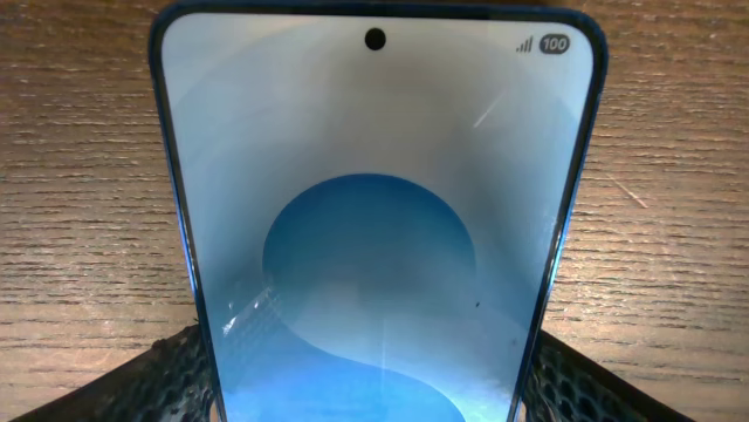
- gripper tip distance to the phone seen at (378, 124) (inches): 2.2
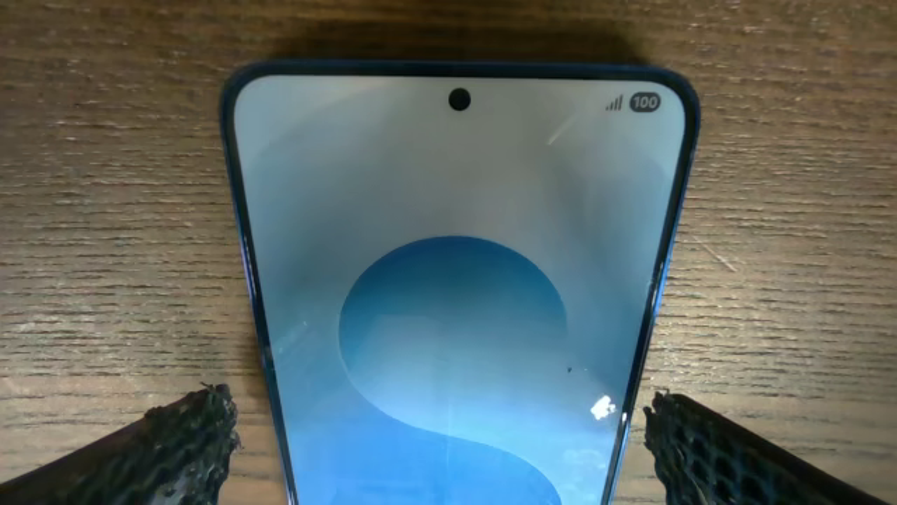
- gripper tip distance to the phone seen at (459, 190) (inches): 1.9
